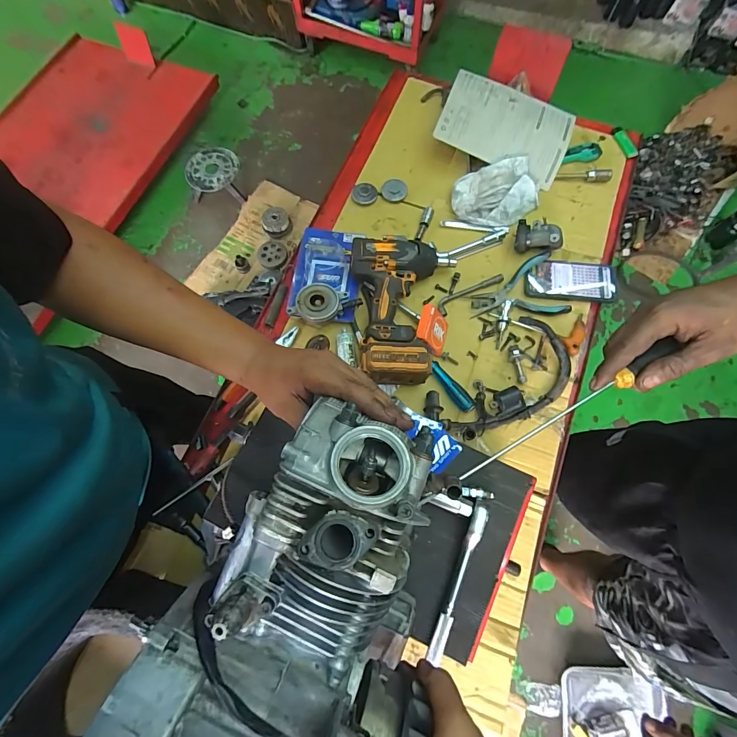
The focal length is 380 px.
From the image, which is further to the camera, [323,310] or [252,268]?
[252,268]

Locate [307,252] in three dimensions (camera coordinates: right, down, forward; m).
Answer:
(-0.120, -0.230, 0.754)

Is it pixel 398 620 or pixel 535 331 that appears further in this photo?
pixel 535 331

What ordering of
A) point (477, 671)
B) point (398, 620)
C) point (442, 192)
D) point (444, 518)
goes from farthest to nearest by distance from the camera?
1. point (442, 192)
2. point (477, 671)
3. point (444, 518)
4. point (398, 620)

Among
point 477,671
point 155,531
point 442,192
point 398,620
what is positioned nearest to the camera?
point 398,620

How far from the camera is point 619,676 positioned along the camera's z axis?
1077 millimetres

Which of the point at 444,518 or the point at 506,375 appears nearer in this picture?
the point at 444,518

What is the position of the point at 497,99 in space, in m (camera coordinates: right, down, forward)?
(0.273, -0.570, 0.807)

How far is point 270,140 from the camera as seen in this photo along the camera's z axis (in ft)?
6.214

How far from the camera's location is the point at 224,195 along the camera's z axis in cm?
160.3

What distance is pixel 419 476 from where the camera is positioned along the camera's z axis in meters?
0.272

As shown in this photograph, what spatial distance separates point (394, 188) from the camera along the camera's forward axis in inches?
31.89

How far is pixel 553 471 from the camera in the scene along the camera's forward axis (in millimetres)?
626

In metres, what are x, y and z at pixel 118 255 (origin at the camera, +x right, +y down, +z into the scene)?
(-0.236, -0.107, 0.360)

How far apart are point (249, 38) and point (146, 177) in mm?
1082

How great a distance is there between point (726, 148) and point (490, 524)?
2.251 meters

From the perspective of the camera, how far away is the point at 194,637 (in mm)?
280

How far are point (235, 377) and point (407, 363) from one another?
0.304 metres

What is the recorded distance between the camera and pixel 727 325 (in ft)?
1.048

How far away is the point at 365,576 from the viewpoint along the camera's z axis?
0.260 metres

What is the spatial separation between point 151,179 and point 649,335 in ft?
6.780

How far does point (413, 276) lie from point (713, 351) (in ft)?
1.501

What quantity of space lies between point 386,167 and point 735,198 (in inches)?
68.03
